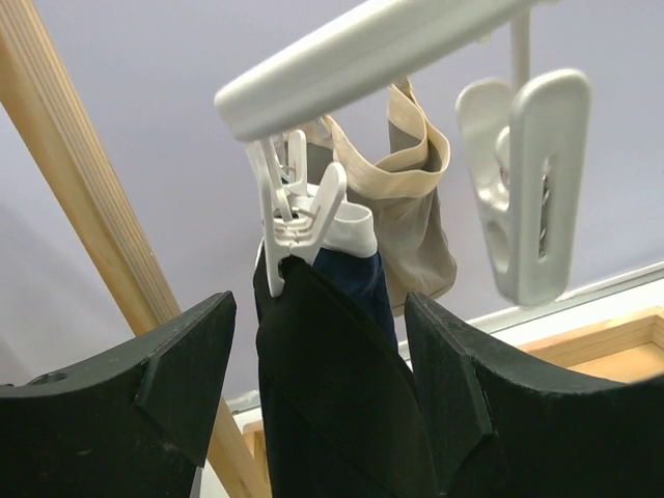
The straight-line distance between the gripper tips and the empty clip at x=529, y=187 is 8.6 cm.
